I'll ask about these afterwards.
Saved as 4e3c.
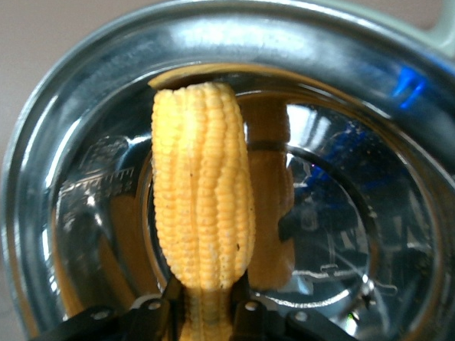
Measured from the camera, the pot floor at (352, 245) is 8.2 inches away.
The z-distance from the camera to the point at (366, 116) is 4.0 inches.
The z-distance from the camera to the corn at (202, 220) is 4.9 inches.
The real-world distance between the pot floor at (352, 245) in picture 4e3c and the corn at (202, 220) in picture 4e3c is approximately 5.2 inches.
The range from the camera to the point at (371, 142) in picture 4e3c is 6.7 inches.
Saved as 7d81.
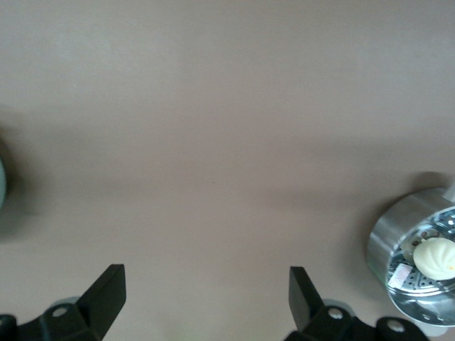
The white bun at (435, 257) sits 19.3 inches from the camera.
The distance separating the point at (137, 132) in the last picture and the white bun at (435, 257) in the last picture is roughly 22.6 inches.
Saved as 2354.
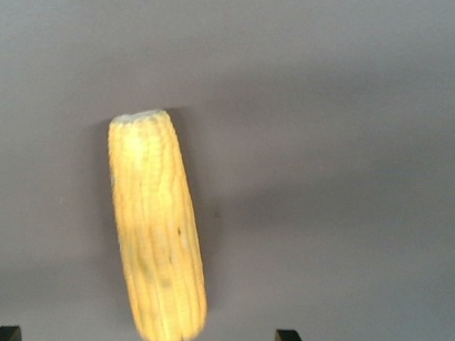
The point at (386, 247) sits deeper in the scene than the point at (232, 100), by 2.0 inches.
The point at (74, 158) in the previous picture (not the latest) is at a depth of 20.0 inches.
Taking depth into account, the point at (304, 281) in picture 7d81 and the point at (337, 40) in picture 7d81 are 16.8 inches apart.
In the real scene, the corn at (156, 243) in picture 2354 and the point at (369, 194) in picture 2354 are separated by 6.1 inches, point to point.
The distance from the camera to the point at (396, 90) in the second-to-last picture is 18.0 inches.
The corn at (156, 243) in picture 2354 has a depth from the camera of 9.7 inches.
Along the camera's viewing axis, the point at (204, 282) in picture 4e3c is 5.0 inches out.
